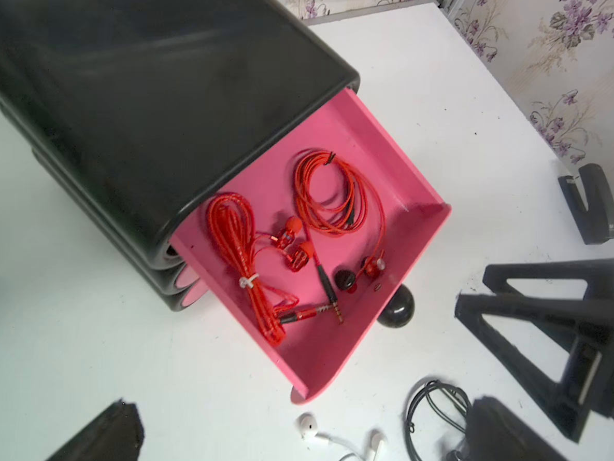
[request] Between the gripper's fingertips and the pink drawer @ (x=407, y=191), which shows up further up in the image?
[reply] the pink drawer @ (x=407, y=191)
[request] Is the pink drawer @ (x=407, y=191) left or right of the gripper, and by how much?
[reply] 3.2 in right
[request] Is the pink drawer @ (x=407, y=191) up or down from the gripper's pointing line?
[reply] down
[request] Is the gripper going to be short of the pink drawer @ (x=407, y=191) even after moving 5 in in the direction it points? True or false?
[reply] true
